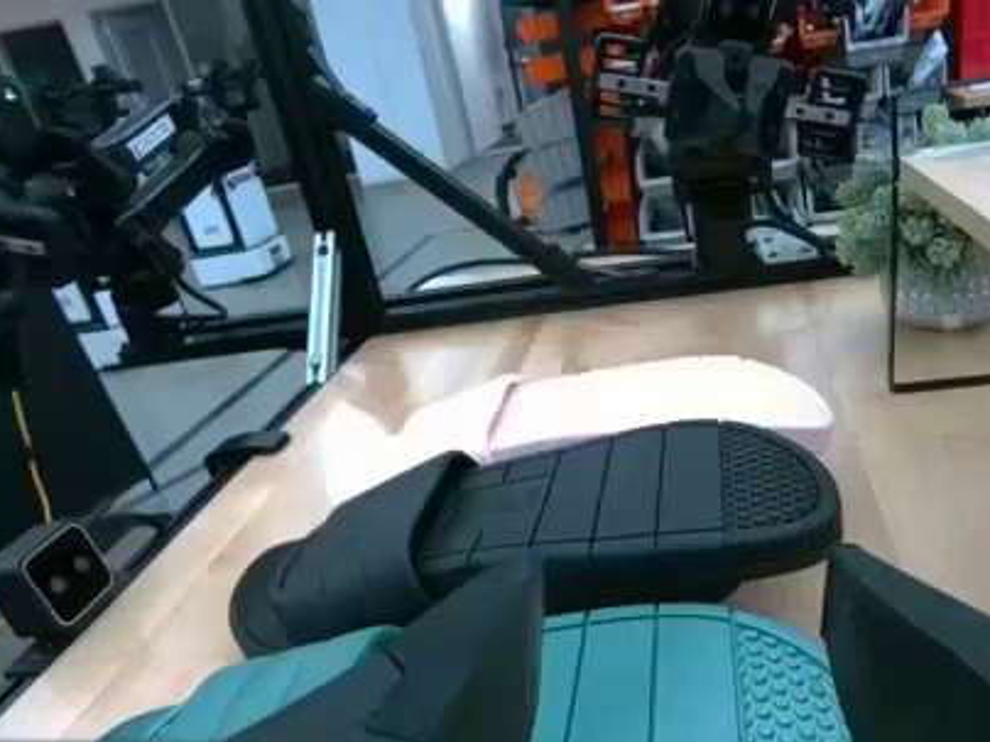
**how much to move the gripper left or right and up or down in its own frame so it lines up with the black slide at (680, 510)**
Right: 1.8 cm, down: 7.3 cm

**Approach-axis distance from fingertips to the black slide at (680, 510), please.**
~17.6 cm

